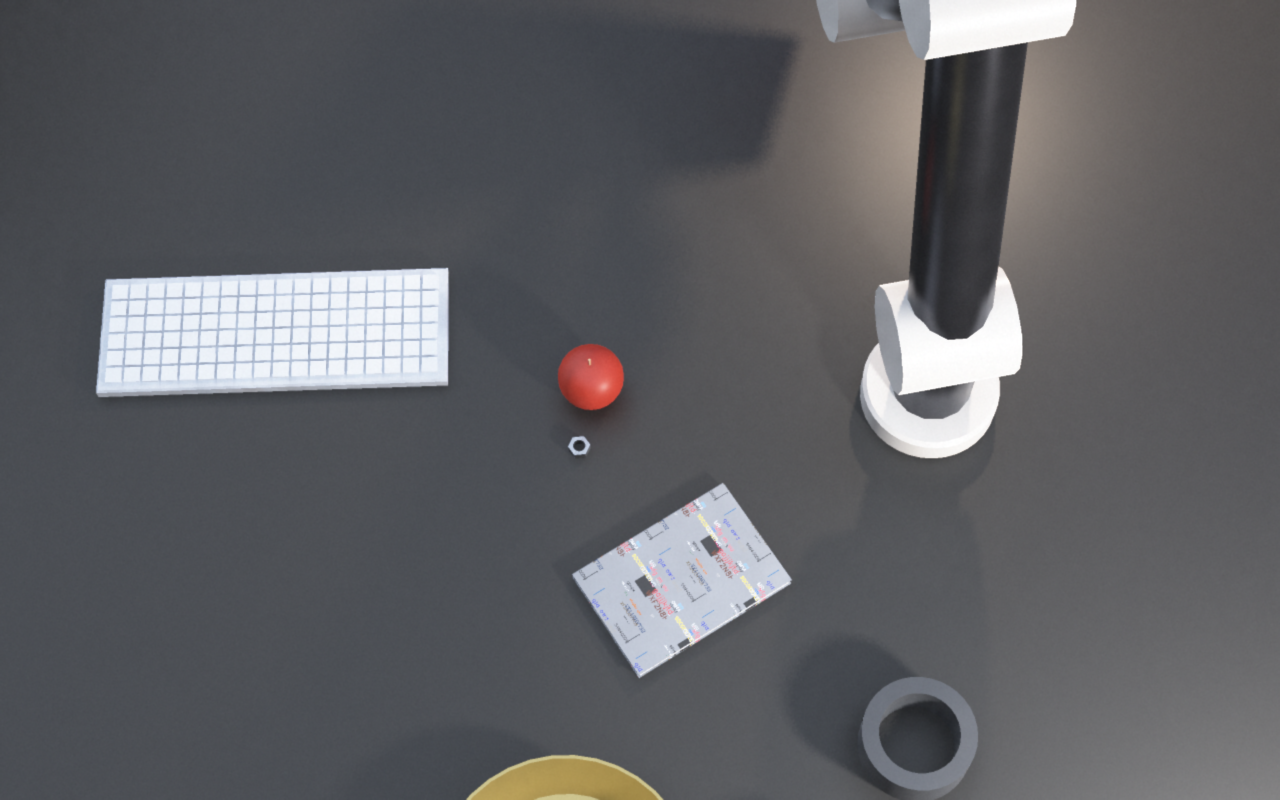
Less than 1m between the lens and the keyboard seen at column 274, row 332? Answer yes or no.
No.
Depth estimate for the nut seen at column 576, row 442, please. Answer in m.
Approx. 2.07m.
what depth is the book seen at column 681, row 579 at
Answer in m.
Approx. 2.00m.
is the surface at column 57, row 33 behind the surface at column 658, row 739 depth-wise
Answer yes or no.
Yes.
